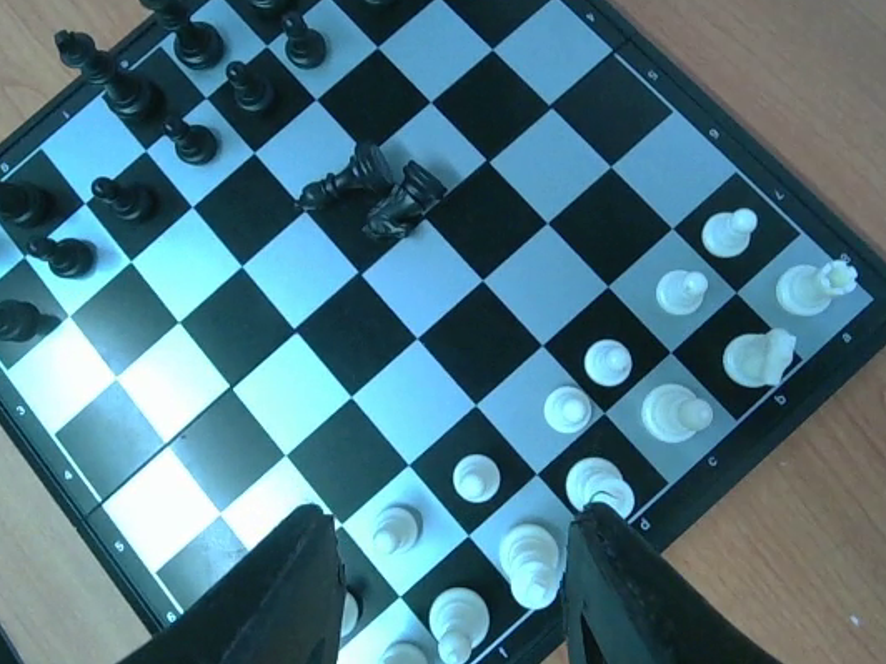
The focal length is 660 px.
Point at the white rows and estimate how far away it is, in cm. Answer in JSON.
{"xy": [577, 410], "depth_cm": 22.1}
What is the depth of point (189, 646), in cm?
5.6
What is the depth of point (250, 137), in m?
0.252
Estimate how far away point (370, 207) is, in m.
0.243
